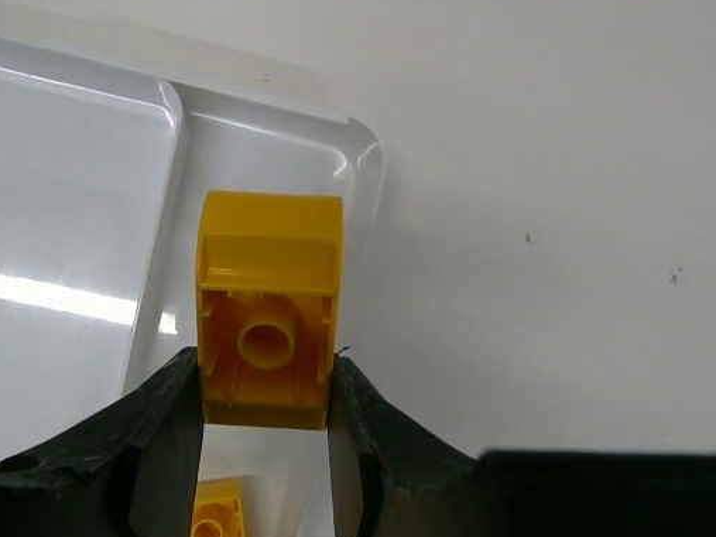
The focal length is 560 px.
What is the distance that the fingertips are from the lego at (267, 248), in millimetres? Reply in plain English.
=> Around 40 mm, I'd say.
